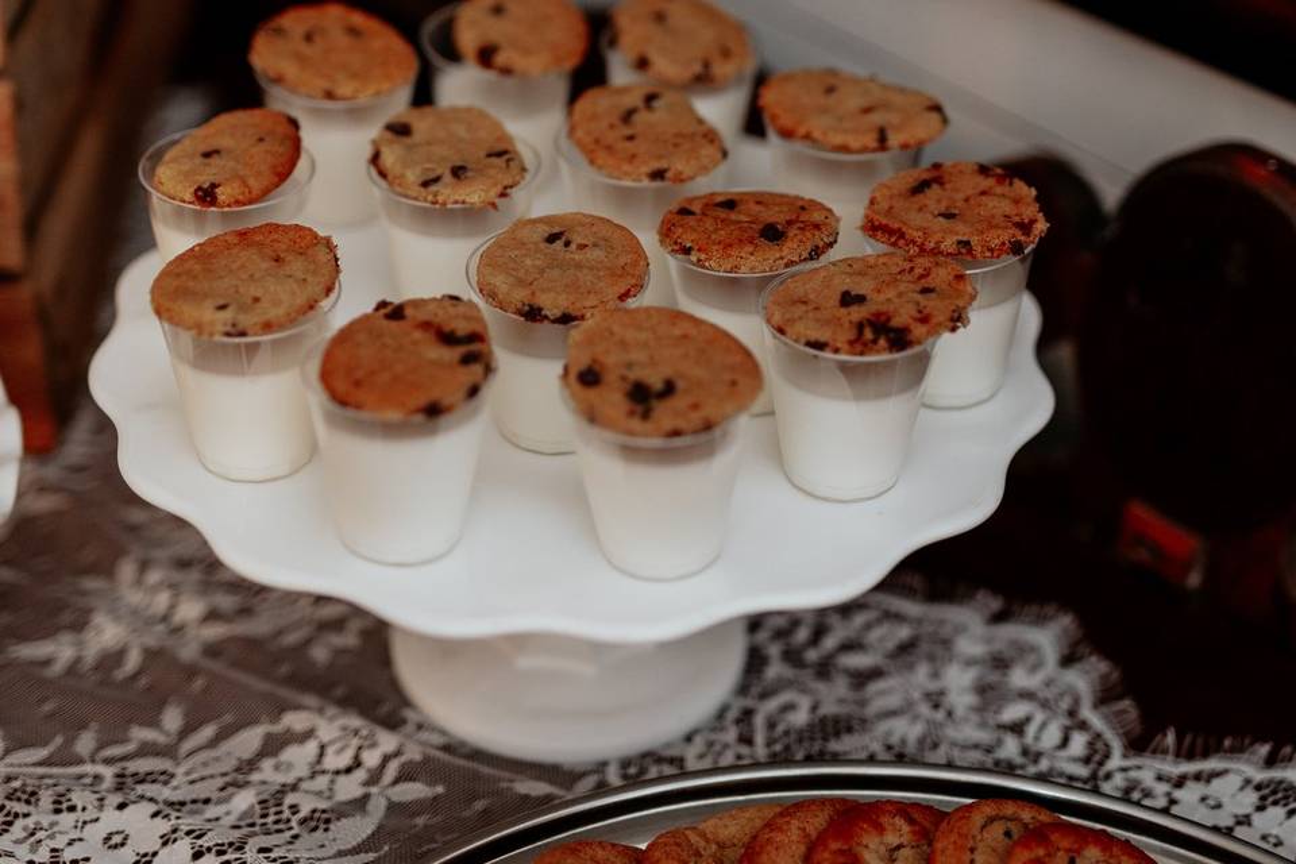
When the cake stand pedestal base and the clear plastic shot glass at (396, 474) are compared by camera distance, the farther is the cake stand pedestal base.
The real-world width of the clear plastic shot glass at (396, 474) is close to 5 cm.
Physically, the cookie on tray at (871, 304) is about 5 cm in length.
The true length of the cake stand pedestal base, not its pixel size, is 10 cm.
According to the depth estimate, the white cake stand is 57 cm from the camera.
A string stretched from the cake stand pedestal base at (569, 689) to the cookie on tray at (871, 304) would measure 15 cm.
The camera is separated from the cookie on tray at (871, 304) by 58 cm.
